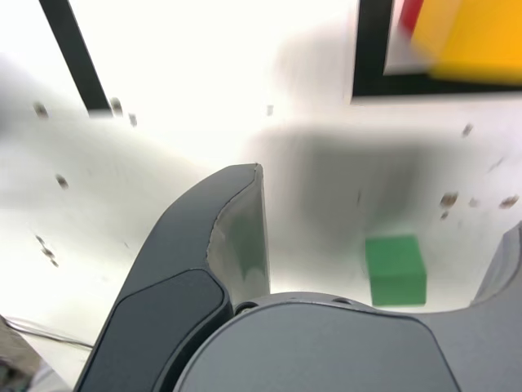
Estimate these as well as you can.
**Question:** Exceeds 2 cm in width: the green cube @ (395, 269)?
[a] Yes [b] No
**Answer:** [a] Yes

**Question:** Between the green cube @ (395, 269) and the red cube @ (410, 12), how far is it?
[a] 17.1 cm [b] 12.0 cm
**Answer:** [a] 17.1 cm

